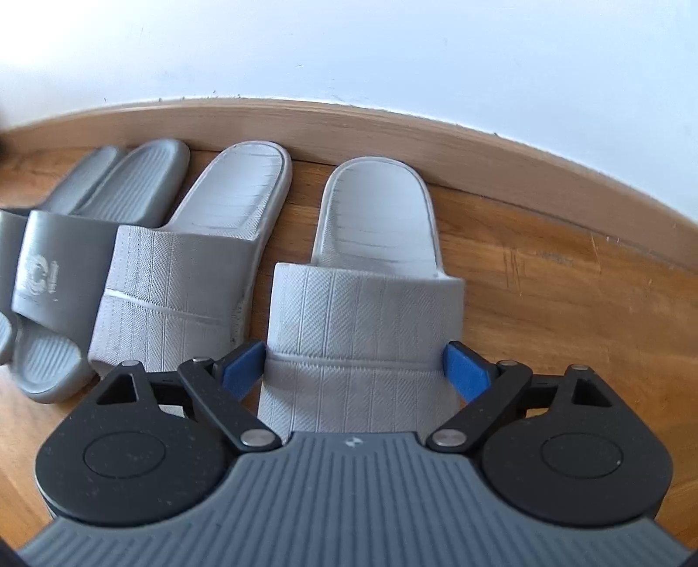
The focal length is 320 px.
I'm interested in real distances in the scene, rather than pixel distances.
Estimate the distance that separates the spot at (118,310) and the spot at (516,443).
17.7cm
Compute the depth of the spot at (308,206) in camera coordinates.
23.9cm
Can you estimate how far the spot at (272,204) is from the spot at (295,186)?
4.7cm
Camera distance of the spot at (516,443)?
5.1cm
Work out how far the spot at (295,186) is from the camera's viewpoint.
25.1cm
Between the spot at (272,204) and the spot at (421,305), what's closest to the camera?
the spot at (421,305)
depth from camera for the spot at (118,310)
13.7cm
